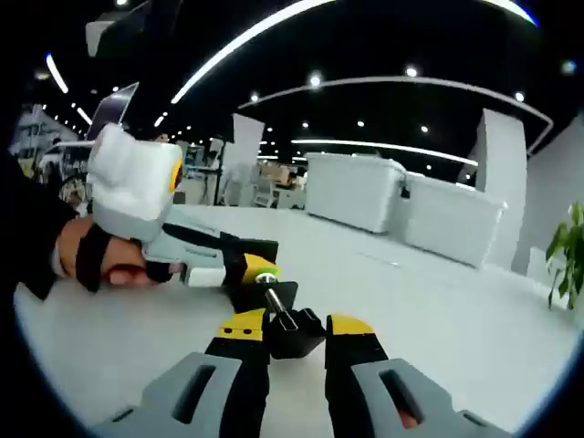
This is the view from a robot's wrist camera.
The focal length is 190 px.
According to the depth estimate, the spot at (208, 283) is 13.4 cm from the camera.
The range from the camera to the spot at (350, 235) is 58.6 cm.
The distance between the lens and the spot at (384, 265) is 35.5 cm.
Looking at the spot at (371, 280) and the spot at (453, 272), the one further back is the spot at (453, 272).
